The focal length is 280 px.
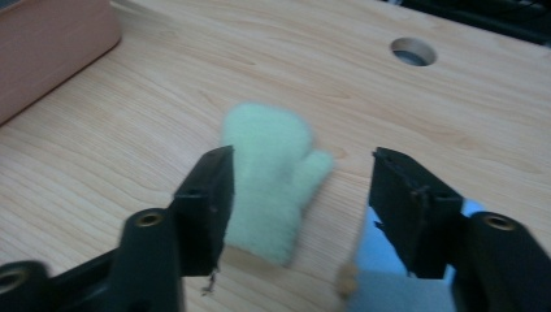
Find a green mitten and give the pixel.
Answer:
(269, 177)

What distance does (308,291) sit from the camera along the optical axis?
170mm

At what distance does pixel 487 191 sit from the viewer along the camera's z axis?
0.214m

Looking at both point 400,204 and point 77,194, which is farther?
point 77,194

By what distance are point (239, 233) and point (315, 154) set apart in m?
0.079

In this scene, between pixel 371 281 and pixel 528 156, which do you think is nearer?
pixel 371 281

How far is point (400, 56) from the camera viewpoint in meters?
0.301

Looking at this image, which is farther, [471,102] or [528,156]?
[471,102]

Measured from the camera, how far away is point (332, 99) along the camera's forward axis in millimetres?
260

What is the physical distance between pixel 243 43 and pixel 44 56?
17.3 cm

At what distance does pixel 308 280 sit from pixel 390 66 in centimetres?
22.8

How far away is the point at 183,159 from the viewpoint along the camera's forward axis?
0.709 ft

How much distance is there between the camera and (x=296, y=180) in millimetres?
194

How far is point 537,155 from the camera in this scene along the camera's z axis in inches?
9.29

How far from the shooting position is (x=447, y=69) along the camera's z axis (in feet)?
0.961

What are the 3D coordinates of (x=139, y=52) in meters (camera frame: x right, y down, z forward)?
(-0.136, -0.103, 0.282)

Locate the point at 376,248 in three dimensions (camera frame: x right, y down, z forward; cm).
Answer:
(6.4, 5.9, 17.8)
